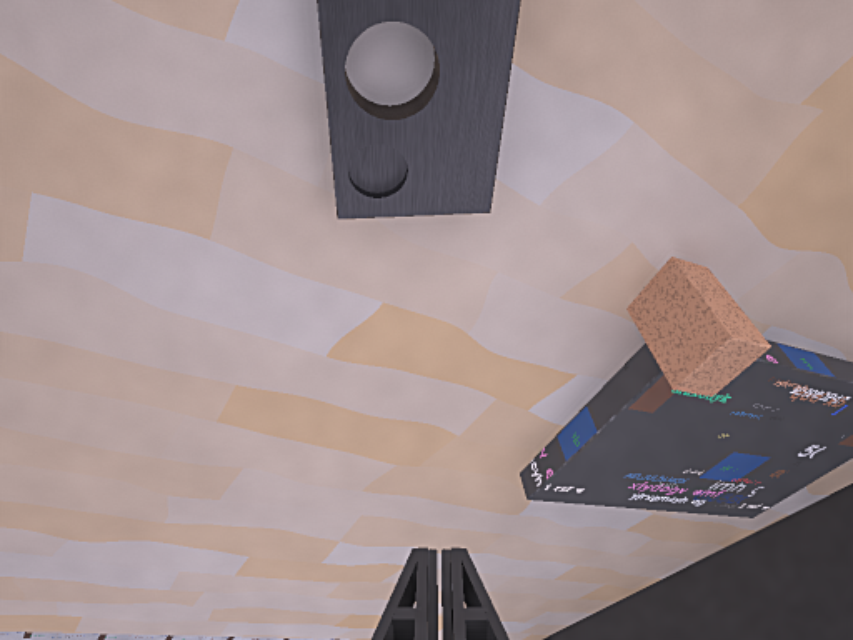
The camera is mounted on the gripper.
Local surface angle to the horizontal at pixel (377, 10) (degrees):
0
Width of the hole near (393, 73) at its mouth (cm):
2.9
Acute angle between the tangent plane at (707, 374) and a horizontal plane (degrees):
1
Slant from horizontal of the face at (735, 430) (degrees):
0
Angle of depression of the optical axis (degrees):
45
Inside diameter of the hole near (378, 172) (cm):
2.1
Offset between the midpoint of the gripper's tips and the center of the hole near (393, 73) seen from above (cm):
4.9
